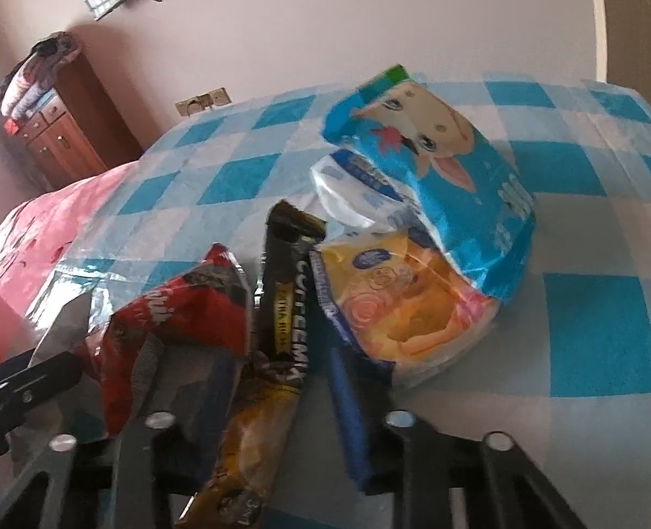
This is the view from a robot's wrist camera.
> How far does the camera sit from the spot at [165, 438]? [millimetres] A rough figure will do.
about 66 mm
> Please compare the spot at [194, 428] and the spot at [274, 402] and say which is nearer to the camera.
the spot at [194, 428]
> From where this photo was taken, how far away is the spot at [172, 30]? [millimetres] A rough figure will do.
about 1177 mm
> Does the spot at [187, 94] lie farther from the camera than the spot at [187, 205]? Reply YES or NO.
YES
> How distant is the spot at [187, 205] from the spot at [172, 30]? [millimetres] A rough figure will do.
about 1531 mm
